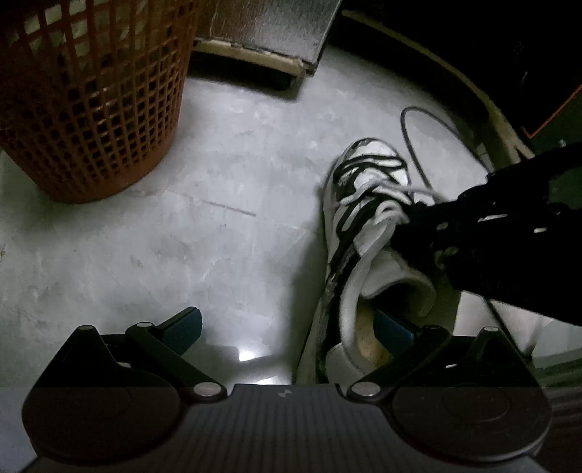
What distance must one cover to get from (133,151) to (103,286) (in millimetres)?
119

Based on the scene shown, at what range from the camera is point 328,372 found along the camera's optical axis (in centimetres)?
15.6

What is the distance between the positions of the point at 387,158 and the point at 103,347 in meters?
0.271

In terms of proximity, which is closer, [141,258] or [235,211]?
[141,258]

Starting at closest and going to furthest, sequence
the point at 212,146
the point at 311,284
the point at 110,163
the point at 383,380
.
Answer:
the point at 383,380 < the point at 110,163 < the point at 311,284 < the point at 212,146

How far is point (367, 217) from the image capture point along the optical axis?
6.91 inches

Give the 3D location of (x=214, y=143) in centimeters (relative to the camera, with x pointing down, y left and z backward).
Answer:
(-11.2, 8.2, -28.4)

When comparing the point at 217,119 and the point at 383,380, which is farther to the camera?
the point at 217,119

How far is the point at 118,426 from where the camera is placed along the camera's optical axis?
40mm

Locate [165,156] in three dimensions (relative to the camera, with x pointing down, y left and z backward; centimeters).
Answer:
(-9.3, 13.1, -26.1)

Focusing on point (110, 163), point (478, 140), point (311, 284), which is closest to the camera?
point (110, 163)

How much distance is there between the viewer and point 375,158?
244mm

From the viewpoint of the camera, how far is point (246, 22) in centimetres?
24.5

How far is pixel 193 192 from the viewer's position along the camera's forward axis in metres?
0.253

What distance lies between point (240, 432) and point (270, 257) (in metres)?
0.204

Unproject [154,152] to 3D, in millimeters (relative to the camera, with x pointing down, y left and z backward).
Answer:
(-87, 128, -230)

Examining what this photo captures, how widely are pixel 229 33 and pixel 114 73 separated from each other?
218 mm

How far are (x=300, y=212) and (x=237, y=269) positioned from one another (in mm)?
89

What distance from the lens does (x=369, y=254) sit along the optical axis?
150 mm

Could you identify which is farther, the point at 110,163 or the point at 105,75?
the point at 110,163

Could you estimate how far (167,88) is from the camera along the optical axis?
0.576 feet

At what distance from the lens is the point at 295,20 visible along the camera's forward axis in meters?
0.237

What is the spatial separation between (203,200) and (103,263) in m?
0.114
